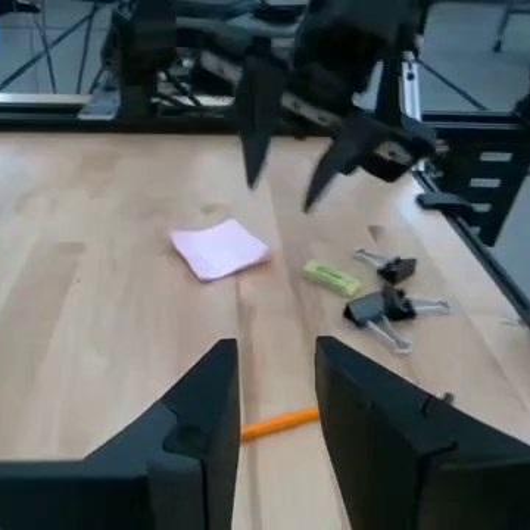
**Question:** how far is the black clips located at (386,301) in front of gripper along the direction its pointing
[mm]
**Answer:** 252

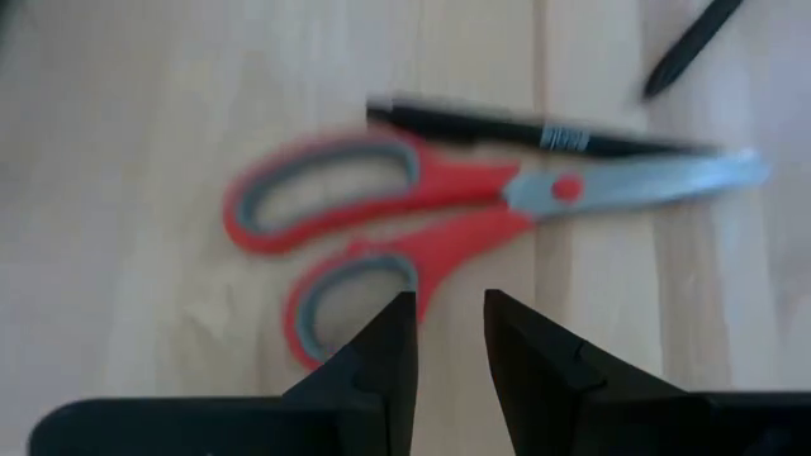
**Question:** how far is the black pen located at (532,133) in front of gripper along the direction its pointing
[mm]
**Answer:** 60

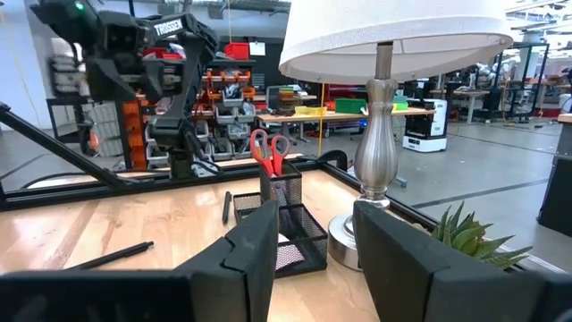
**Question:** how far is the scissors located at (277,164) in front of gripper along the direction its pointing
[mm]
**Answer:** 389

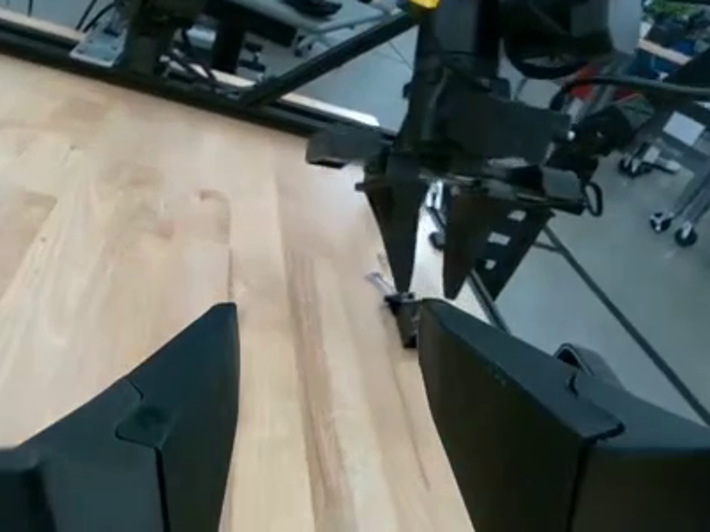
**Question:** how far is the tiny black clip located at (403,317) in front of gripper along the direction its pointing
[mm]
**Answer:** 297

